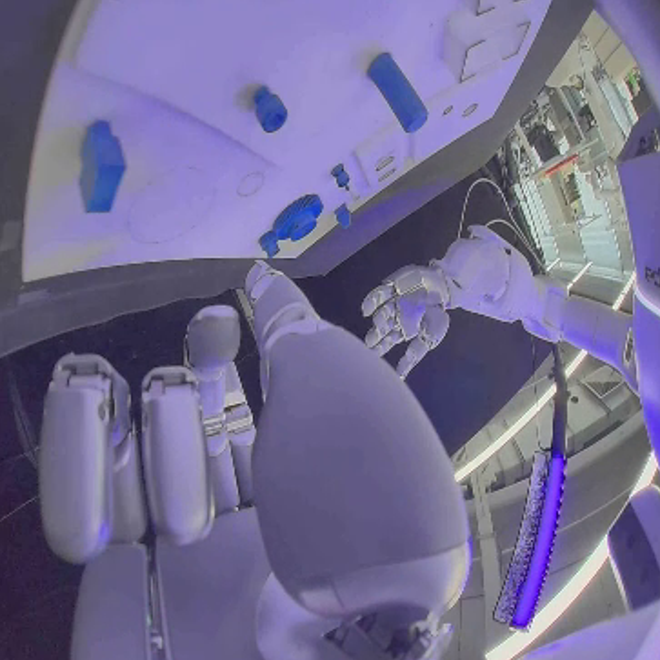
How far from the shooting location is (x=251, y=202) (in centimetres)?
19.8

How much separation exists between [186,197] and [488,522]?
3.015 m

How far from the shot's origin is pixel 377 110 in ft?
0.565

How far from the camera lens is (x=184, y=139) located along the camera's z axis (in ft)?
0.319

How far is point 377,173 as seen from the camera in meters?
0.279

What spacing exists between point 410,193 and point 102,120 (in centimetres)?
53.0

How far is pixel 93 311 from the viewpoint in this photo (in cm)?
16.0

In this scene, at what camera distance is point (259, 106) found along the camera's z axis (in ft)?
0.297

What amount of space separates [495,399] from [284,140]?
167.6cm

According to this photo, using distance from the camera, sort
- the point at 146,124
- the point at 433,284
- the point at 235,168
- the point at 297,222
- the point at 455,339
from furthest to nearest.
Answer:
the point at 455,339 > the point at 433,284 > the point at 297,222 > the point at 235,168 > the point at 146,124

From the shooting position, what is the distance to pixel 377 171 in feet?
0.899

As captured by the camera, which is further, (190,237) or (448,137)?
(448,137)

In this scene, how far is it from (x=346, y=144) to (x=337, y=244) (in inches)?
14.50

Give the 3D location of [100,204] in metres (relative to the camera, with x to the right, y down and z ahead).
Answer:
(-0.085, -0.042, 0.063)

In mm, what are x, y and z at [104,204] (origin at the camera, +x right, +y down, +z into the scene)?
(-84, -43, 65)

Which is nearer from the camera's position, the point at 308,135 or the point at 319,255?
the point at 308,135

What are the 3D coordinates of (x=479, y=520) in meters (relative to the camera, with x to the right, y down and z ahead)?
(1.609, 1.484, 2.010)

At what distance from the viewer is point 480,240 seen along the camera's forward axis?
337mm

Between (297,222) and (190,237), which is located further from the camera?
(297,222)

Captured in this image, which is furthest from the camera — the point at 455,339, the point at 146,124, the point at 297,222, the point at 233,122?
the point at 455,339

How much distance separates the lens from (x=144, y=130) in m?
0.076

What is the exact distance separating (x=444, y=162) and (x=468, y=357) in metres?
1.127
